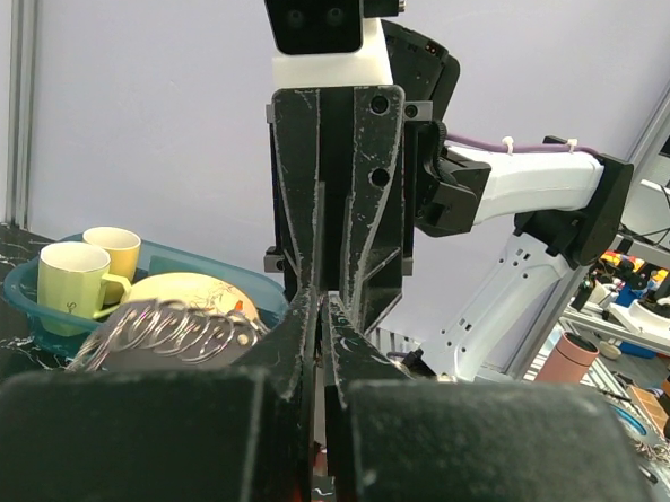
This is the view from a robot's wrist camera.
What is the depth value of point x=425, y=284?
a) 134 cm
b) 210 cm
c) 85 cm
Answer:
c)
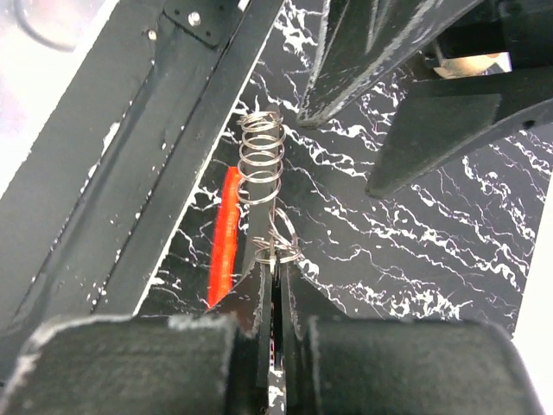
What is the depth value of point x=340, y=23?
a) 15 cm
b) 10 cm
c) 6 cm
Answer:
a)
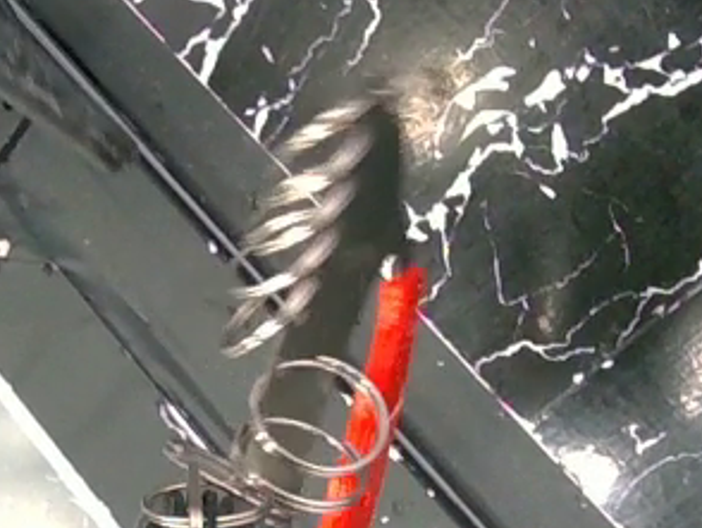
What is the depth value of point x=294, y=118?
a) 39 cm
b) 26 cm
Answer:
a)
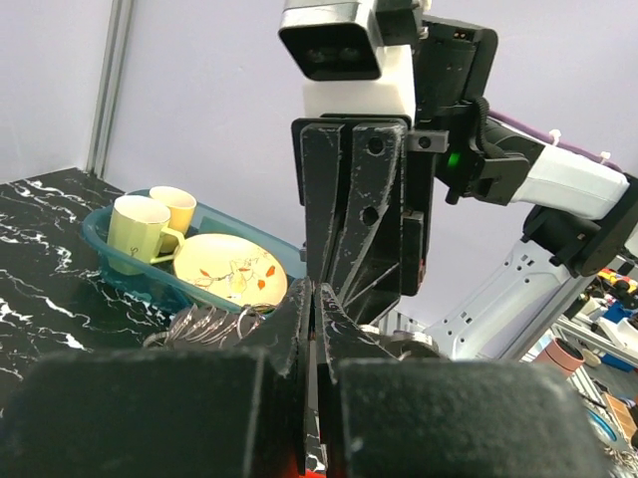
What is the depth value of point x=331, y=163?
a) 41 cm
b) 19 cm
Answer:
b)
